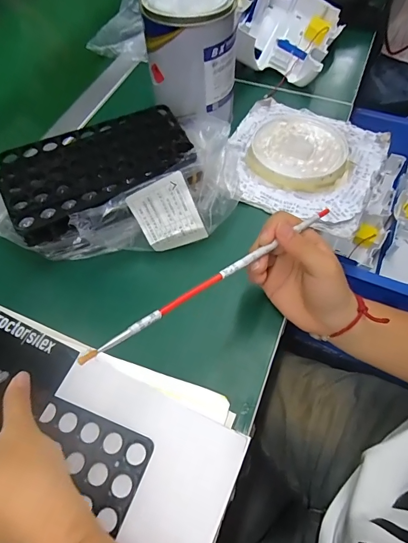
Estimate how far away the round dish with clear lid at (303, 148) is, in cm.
48.7
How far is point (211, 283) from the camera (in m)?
0.293
